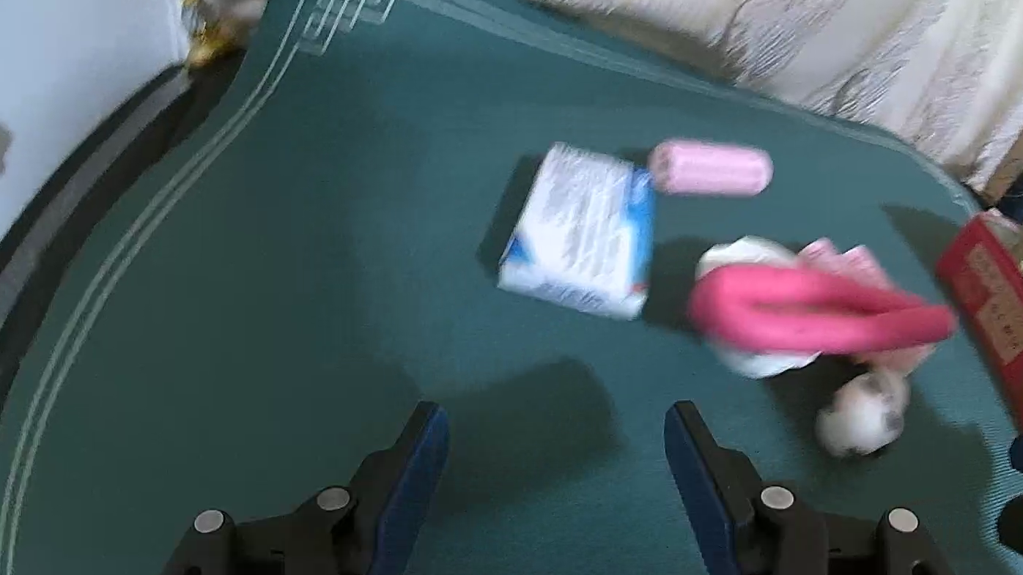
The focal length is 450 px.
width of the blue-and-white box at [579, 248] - 5.6 cm
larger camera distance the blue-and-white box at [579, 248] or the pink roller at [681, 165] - The pink roller
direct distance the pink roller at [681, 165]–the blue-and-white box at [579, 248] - 8.7 cm
